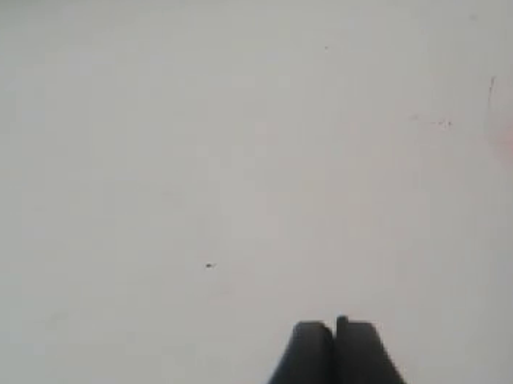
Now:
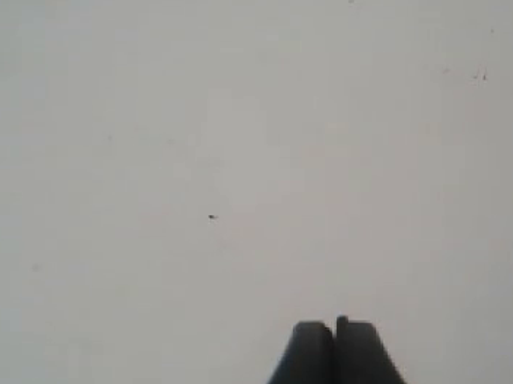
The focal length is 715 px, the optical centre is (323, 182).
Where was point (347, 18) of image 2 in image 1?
[324, 65]
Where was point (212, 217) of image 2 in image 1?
[208, 266]
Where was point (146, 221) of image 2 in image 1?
[149, 272]
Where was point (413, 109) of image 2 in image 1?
[385, 156]
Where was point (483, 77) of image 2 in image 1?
[448, 123]
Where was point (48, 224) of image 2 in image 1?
[61, 278]
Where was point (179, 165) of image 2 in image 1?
[177, 216]
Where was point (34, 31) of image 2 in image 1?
[33, 84]
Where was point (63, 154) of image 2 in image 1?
[70, 209]
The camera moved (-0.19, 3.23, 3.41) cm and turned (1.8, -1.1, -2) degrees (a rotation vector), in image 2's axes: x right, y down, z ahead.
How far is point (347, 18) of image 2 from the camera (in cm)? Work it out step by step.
In image 1: (324, 65)
Lens distortion: small
Corrected for the turn = (324, 65) rotated by (-1.8, 1.1, 2) degrees = (341, 88)
Shift in y = 88 − 18 = 70 px
Pixels from centre = 88 − 182 = -94 px
Depth = (focal length × move down − pixels from centre × move ahead) ÷ shift = (715 × 3.23 − (-94) × 3.41) ÷ 70 = (2309.45 − (-320.54)) ÷ 70 = 2629.99 ÷ 70 = 37.6 cm
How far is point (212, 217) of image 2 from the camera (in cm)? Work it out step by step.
In image 1: (208, 266)
Lens distortion: small
Corrected for the turn = (208, 266) rotated by (-1.8, 1.1, 2) degrees = (218, 285)
Shift in y = 285 − 217 = 68 px
Pixels from centre = 285 − 182 = 103 px
Depth = (focal length × move down − pixels from centre × move ahead) ÷ shift = (715 × 3.23 − 103 × 3.41) ÷ 68 = (2309.45 − 351.23) ÷ 68 = 1958.22 ÷ 68 = 28.8 cm
